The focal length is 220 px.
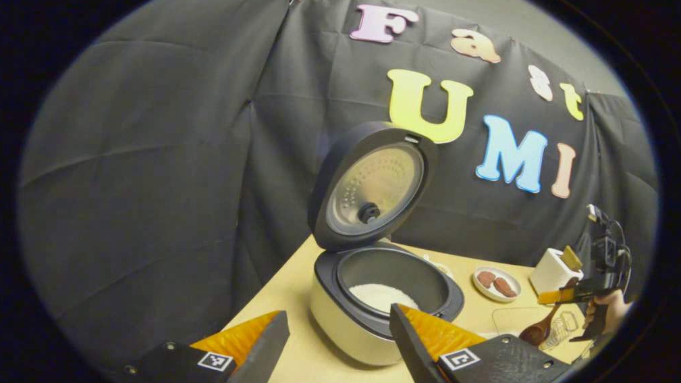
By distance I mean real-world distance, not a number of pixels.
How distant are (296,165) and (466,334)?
2.765 feet

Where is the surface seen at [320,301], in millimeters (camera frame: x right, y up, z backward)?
(-34, -209, -319)

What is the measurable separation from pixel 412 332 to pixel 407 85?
34.44 inches

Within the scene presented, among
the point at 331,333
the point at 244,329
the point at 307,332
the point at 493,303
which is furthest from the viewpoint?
the point at 493,303

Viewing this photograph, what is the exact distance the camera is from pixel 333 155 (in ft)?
0.961

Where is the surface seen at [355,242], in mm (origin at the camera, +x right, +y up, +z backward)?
(30, -115, -417)

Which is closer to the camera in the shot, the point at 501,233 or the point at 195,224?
the point at 195,224

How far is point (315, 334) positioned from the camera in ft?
1.110

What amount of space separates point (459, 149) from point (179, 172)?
3.276 ft

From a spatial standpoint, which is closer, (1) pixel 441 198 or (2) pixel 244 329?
(2) pixel 244 329

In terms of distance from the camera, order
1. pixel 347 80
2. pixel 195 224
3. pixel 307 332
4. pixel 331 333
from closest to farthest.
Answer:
1. pixel 331 333
2. pixel 307 332
3. pixel 195 224
4. pixel 347 80

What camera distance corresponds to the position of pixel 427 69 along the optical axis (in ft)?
2.277

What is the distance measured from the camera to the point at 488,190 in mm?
749

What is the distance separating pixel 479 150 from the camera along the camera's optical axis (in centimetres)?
72.8

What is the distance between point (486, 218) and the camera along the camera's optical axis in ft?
2.522

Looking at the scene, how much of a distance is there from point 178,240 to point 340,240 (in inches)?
22.40

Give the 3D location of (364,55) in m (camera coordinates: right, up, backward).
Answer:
(0.101, 0.646, -0.729)

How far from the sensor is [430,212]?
2.668 feet

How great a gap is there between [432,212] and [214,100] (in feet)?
3.152

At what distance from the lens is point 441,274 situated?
367 mm

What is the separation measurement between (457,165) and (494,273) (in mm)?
505

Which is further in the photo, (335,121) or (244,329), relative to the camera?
(335,121)

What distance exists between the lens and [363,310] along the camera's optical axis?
25.7 cm
